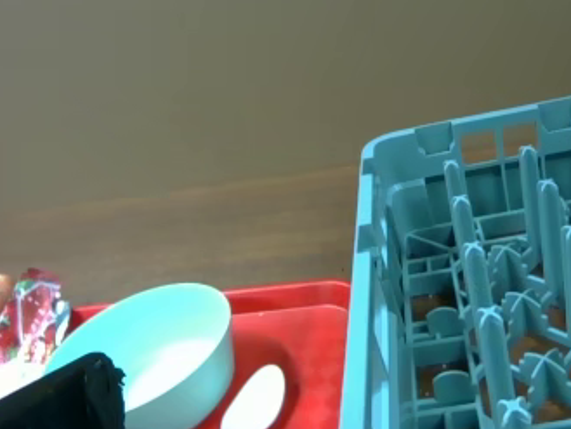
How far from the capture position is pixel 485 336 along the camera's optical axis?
241 millimetres

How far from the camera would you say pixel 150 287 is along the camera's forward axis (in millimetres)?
543

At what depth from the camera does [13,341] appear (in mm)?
490

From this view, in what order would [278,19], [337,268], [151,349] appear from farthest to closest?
1. [278,19]
2. [337,268]
3. [151,349]

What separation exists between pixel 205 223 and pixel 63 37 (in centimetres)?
27.0

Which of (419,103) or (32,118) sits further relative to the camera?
(32,118)

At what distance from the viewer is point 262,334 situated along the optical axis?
0.423 meters

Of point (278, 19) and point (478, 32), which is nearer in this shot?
point (478, 32)

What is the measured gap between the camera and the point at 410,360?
0.328 m

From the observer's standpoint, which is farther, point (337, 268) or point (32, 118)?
point (32, 118)

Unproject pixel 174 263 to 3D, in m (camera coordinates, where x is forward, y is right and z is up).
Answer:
(0.569, -0.102, -0.045)

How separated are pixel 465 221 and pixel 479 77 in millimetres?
290

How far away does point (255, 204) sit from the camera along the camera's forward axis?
2.070ft

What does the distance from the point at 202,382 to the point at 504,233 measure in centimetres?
23.8

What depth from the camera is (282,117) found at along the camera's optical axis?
647 mm

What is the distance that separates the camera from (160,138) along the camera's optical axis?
707 millimetres

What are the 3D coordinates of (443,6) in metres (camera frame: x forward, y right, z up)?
(0.532, 0.157, 0.208)

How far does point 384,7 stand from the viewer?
550mm

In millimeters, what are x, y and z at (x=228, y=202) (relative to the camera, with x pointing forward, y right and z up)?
(658, -61, 15)

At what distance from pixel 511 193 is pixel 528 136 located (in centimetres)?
4.7

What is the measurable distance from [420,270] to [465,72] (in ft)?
0.831

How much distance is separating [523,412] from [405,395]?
0.344 ft

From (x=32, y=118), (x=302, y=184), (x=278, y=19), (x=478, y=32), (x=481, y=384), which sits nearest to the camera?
(x=481, y=384)
